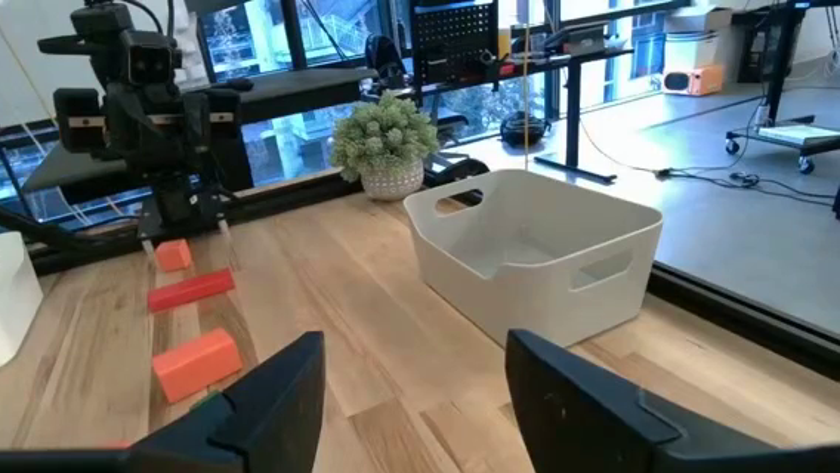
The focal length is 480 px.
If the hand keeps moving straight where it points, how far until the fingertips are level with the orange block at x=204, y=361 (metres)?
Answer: Looking down the gripper's axis, the fingertips are behind the orange block at x=204, y=361 by 0.227 m.
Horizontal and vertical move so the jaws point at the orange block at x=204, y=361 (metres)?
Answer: In the plane normal to the approach direction, the tool must move to align with the orange block at x=204, y=361 by 0.145 m to the left and 0.144 m down.
